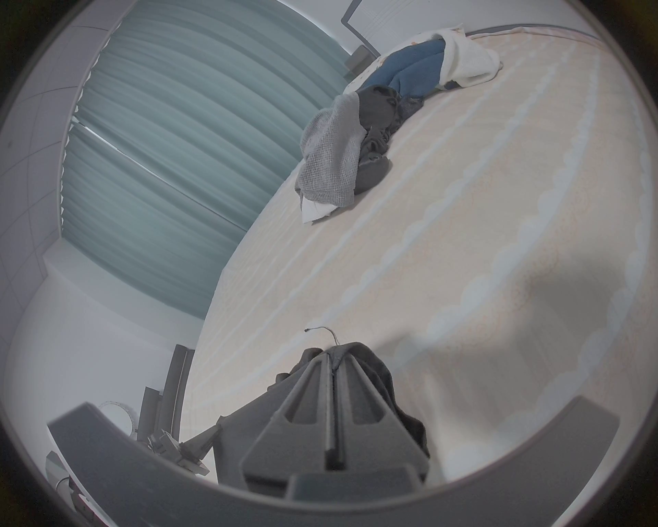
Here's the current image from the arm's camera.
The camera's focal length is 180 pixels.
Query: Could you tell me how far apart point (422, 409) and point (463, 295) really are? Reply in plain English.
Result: Close to 3.0 in.
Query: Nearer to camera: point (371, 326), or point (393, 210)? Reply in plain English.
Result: It's point (371, 326).
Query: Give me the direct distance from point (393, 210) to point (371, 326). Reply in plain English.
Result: Roughly 4.9 in.
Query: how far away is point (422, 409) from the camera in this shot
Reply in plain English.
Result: The camera is 3.2 in from point (422, 409).
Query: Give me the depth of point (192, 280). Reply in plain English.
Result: Its depth is about 69.8 in.
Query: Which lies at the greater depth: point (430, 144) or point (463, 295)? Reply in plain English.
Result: Point (430, 144), I'd say.
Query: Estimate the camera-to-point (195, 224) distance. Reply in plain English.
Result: About 55.8 in from the camera.
